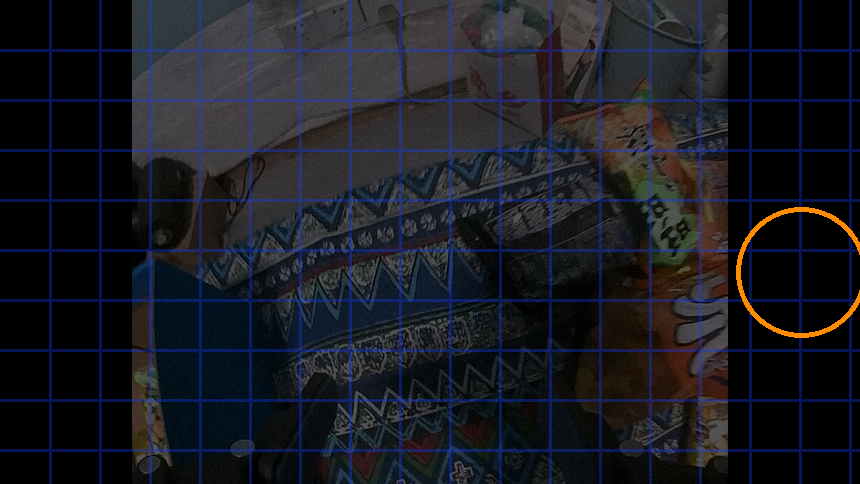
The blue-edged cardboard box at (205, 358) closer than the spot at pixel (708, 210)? Yes
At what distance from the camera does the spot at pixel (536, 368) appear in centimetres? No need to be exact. 20 cm
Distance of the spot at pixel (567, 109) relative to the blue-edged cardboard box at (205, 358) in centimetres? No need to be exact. 85 cm
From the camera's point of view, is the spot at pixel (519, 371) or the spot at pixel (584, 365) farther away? The spot at pixel (519, 371)
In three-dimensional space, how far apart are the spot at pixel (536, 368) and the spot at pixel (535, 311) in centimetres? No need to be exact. 4 cm
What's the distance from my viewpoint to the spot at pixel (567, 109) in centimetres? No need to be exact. 76 cm
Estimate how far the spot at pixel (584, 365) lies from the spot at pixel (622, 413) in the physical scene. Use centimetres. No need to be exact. 4 cm
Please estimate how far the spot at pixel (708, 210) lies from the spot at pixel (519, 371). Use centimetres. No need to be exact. 18 cm
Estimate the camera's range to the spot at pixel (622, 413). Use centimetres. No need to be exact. 15 cm
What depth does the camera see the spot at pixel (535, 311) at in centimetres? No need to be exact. 21 cm
